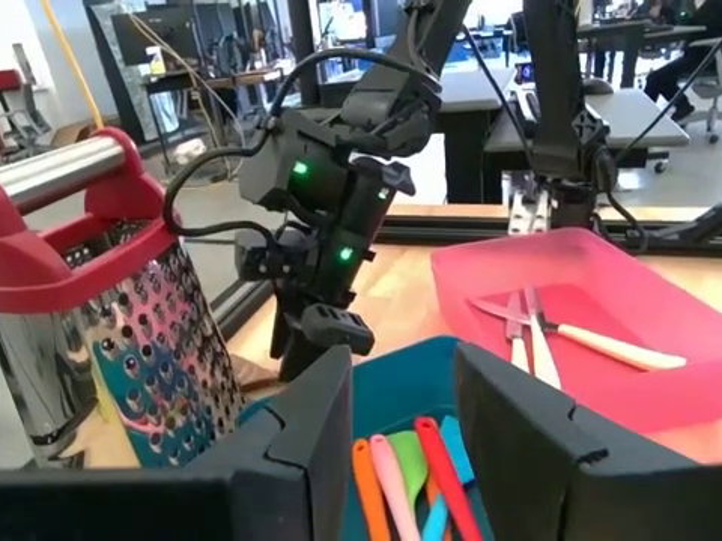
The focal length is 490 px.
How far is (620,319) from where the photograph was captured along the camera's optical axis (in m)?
0.492

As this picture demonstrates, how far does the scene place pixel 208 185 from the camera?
4.414 m

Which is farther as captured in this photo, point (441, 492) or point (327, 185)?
point (327, 185)

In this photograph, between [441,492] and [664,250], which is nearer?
[441,492]

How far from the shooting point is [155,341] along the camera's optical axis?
28.4 cm

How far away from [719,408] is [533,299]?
0.204 m

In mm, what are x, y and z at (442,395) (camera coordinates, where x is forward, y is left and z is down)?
(393, -66, 101)

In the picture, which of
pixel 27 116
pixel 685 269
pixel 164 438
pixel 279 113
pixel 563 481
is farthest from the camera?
pixel 27 116

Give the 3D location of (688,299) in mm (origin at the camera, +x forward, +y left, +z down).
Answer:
(409, -274, 25)

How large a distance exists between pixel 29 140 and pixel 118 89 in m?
1.052

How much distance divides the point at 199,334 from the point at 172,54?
16.563ft

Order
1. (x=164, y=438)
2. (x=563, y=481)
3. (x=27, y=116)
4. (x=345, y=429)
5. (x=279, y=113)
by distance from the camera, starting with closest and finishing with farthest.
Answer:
(x=563, y=481)
(x=345, y=429)
(x=164, y=438)
(x=279, y=113)
(x=27, y=116)

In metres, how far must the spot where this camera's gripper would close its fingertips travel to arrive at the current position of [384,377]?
0.272

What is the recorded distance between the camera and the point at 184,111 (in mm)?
5130

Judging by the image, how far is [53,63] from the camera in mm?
4846

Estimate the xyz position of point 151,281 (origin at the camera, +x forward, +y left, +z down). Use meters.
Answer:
(0.283, 0.123, 0.007)

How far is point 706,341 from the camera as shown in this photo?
15.43 inches

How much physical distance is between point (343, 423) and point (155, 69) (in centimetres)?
542.1

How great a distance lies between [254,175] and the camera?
0.364 metres

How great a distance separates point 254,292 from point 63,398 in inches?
13.66

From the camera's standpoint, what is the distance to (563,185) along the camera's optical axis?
0.642 metres

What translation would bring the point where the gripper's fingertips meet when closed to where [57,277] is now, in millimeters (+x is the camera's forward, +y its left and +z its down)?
(126, 157, -17)

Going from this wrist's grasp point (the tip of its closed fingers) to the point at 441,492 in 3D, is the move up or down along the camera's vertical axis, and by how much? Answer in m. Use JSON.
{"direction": "down", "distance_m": 0.124}

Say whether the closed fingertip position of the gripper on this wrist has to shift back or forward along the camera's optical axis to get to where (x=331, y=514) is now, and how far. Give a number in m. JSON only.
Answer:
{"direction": "back", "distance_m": 0.033}

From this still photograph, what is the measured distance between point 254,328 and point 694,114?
4678 mm

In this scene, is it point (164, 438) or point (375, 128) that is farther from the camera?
point (375, 128)

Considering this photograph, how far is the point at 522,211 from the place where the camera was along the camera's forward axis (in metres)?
0.680
